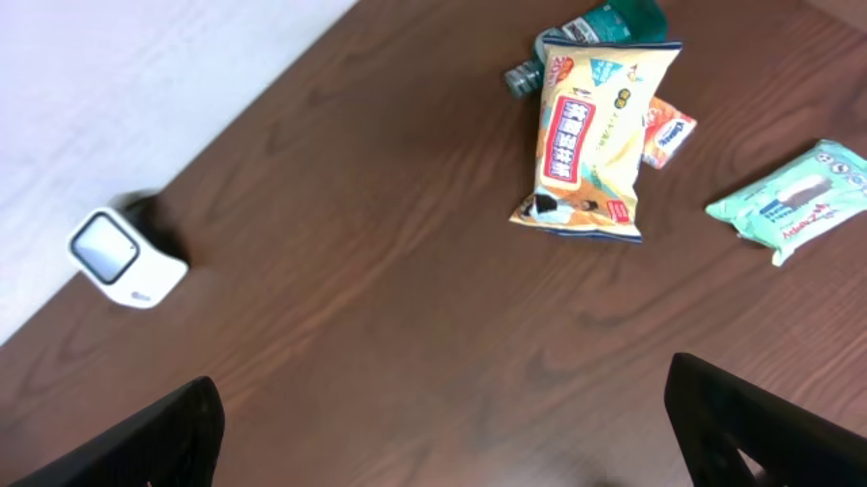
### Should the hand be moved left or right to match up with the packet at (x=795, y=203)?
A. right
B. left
A. right

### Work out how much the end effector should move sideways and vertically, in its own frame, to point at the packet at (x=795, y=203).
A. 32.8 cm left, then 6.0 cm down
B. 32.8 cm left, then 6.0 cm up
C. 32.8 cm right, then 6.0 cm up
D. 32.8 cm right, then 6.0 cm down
D. 32.8 cm right, then 6.0 cm down

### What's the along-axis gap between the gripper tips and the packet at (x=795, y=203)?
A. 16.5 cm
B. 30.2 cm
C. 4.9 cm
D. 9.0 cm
B. 30.2 cm

